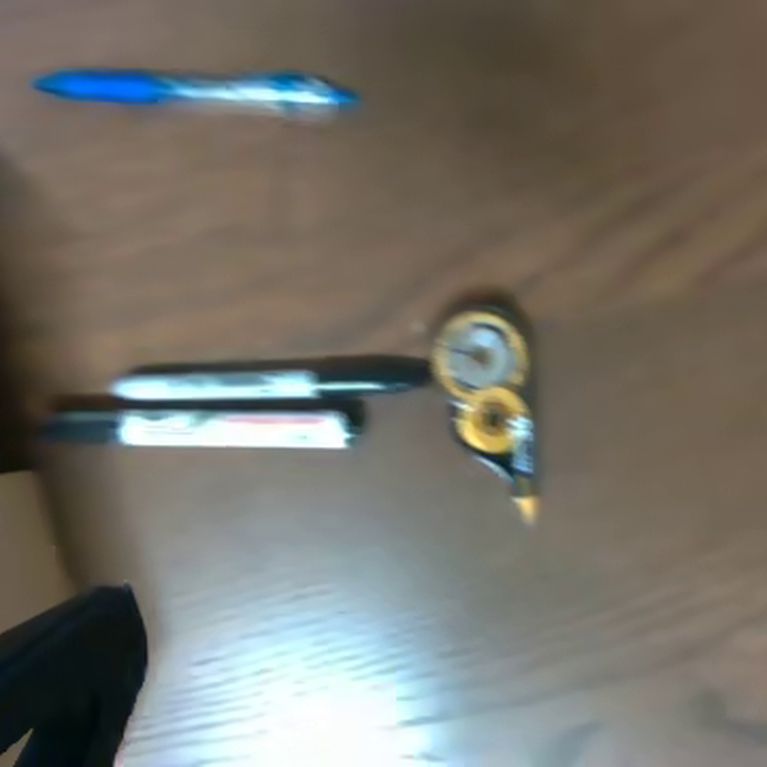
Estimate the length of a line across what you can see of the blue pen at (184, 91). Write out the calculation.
True span ≈ 13.9 cm
Edge pixels: (41, 90), (354, 94)
Apparent span = sqrt((354 - 41)^2 + (94 - 90)^2) = 313 px
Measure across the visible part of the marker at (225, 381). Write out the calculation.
True span ≈ 14.1 cm
Edge pixels: (111, 386), (430, 373)
Apparent span = sqrt((430 - 111)^2 + (386 - 373)^2) = 319 px
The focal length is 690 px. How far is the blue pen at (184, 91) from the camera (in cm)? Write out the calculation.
Depth = focal length * true span / apparent span = 690 * 13.9 / 313 = 30.6 cm
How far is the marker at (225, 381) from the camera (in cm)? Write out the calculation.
Depth = focal length * true span / apparent span = 690 * 14.1 / 319 = 30.5 cm
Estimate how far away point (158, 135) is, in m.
0.311
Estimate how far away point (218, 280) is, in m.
0.311
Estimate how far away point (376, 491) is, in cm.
31.1
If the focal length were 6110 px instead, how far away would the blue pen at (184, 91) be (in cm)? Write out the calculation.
Depth = focal length * true span / apparent span = 6110 * 13.9 / 313 = 271.3 cm
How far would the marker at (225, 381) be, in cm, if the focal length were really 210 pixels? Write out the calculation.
Depth = focal length * true span / apparent span = 210 * 14.1 / 319 = 9.3 cm
